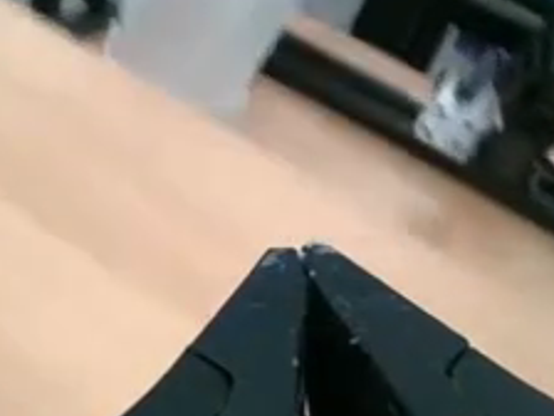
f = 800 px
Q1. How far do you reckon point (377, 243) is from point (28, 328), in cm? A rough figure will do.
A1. Around 16 centimetres

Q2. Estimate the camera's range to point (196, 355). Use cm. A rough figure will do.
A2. Around 8 centimetres

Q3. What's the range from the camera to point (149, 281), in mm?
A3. Around 275 millimetres

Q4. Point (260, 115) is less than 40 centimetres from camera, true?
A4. No

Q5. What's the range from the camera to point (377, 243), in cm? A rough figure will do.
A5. Around 34 centimetres

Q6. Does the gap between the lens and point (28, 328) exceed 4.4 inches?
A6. Yes

